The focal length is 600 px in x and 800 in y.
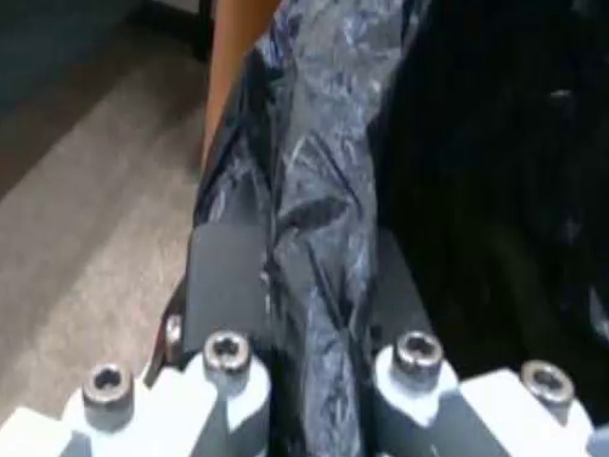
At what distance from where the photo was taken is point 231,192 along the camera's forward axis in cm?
13.6

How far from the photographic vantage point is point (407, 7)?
0.122 meters

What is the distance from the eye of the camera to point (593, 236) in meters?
0.204

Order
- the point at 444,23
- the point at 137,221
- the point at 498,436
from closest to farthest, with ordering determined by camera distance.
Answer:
the point at 498,436
the point at 444,23
the point at 137,221

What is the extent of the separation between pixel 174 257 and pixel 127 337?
12.9 cm

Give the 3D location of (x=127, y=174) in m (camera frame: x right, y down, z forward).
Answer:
(-0.263, -0.060, 0.852)

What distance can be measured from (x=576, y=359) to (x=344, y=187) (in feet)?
0.466

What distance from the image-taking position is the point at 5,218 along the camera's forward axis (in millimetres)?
734

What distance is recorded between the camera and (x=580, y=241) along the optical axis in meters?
0.206

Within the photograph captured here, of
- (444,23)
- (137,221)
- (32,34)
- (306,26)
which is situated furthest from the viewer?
(137,221)

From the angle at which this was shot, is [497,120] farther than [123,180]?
No

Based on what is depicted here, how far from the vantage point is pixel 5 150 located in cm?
82.8

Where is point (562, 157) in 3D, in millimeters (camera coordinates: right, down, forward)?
(80, -17, 199)

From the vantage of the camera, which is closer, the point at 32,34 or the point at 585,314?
the point at 585,314

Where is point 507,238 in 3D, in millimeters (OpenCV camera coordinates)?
(67, 2, 209)

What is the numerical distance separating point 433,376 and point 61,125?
91.7 cm

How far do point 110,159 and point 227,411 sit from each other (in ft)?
2.728

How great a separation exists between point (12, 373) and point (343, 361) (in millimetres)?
585

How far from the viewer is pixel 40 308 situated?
0.649 metres

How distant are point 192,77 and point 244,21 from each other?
338 millimetres

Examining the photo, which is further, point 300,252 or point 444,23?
point 444,23

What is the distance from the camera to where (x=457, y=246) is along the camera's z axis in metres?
0.210

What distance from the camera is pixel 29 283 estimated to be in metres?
0.668
